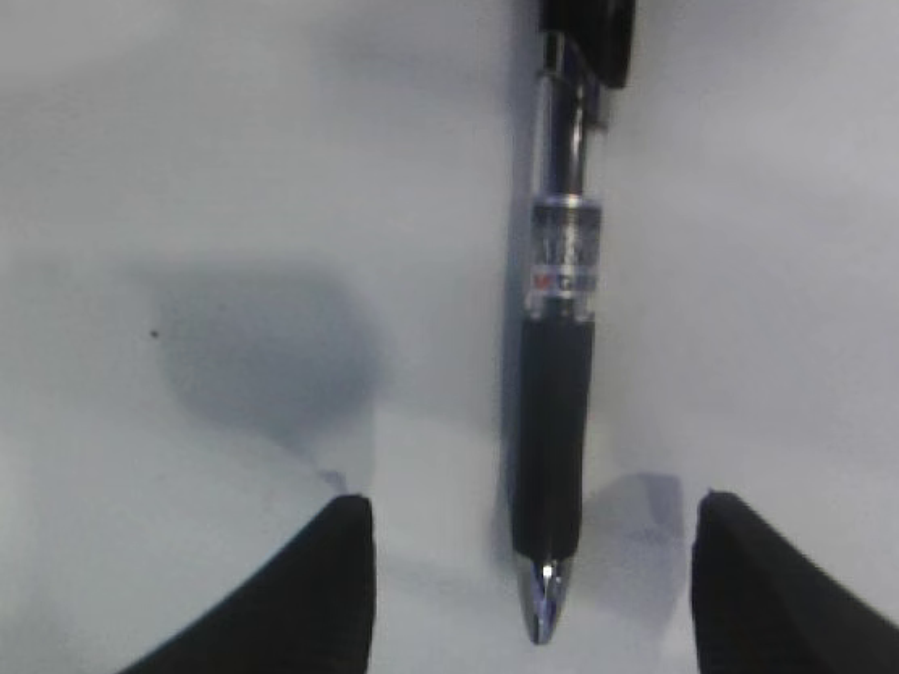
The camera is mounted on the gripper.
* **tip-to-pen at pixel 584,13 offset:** 0.01 metres to the right, 0.08 metres up, 0.02 metres forward
